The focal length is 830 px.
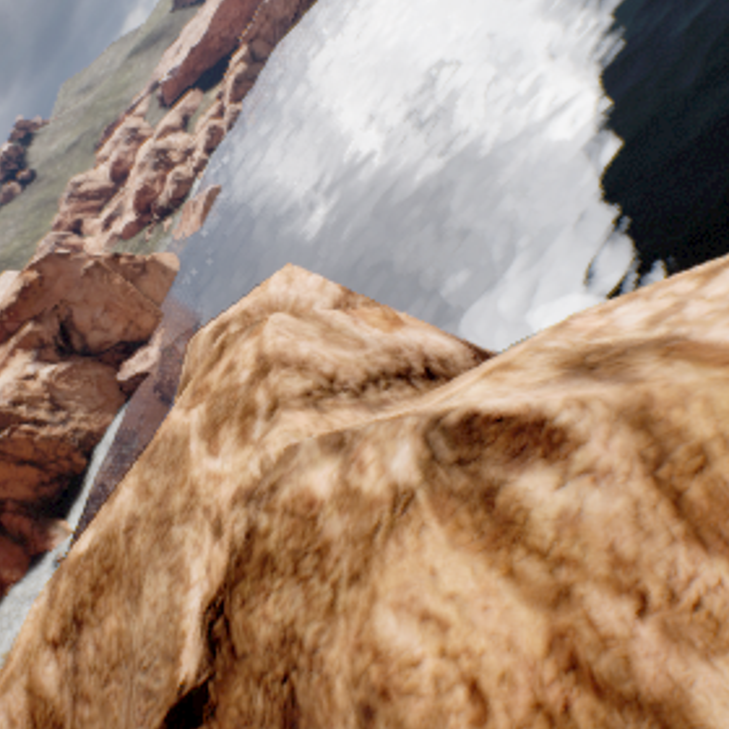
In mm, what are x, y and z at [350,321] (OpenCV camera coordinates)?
(-112, -243, 4498)

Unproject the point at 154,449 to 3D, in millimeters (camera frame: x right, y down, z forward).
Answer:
(-1294, 504, 4957)

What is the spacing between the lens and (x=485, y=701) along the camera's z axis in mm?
2247

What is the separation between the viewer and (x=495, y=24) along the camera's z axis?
3118 inches

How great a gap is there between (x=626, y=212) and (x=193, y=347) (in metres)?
48.3

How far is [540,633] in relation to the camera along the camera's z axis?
223cm

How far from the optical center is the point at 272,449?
11.7 feet

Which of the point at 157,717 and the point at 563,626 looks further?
the point at 157,717

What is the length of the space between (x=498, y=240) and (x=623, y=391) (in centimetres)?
5825

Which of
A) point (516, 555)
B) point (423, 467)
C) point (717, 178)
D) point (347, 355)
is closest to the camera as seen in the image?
point (516, 555)

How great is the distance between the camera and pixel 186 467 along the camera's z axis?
4299mm

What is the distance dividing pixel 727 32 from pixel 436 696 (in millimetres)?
57965

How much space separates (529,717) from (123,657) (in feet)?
9.34

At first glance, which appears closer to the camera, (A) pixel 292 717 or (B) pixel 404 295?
(A) pixel 292 717

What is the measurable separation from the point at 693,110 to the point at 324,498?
176 feet

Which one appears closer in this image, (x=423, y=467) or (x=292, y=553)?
(x=423, y=467)

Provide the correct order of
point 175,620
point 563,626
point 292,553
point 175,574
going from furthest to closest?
point 175,574 > point 175,620 > point 292,553 > point 563,626

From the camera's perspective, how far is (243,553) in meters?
3.35

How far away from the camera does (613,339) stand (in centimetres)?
279

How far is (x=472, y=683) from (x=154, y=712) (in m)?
1.66

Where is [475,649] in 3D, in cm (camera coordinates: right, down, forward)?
(25, 72, 231)

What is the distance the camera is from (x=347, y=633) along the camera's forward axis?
8.63ft

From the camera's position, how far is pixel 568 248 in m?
53.0
